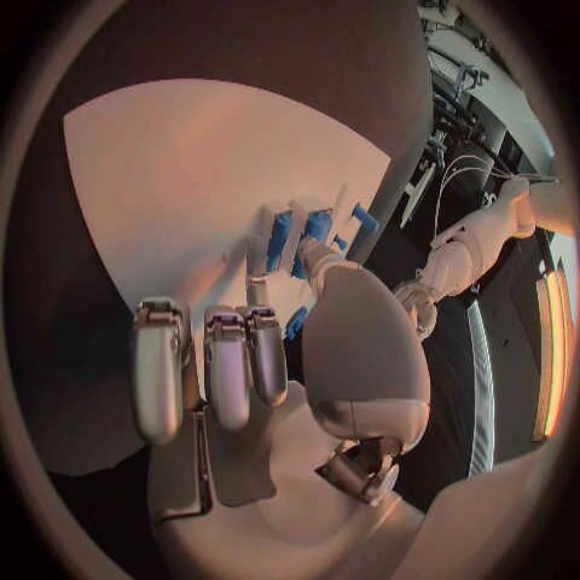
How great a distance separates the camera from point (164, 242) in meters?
0.080

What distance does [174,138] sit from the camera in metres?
0.054

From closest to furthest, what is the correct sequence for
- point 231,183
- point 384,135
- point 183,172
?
point 183,172 → point 231,183 → point 384,135

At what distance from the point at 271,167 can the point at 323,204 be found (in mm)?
68

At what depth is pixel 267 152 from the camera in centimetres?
9.5

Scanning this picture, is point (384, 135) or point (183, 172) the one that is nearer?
point (183, 172)

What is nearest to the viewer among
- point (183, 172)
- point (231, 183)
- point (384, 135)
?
point (183, 172)

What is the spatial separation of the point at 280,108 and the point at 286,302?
230 mm

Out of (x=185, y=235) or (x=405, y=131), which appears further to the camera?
(x=405, y=131)

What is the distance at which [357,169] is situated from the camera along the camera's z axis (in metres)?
0.181

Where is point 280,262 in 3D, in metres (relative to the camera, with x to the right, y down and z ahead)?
(-0.006, -0.021, 0.165)

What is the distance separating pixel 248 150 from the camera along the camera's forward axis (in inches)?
3.35

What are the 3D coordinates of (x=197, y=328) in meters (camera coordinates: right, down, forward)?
(-0.090, 0.032, 0.148)

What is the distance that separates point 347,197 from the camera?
203 mm

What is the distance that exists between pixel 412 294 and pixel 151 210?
440 millimetres

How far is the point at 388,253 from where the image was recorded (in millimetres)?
1523

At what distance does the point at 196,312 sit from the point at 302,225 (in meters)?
0.116

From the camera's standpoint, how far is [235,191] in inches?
3.81

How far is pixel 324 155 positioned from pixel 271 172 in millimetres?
61

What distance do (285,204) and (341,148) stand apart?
81mm

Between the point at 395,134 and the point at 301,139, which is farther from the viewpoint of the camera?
the point at 395,134

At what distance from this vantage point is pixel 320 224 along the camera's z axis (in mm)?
141

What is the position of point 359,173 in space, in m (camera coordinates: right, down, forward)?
(0.101, -0.128, 0.191)
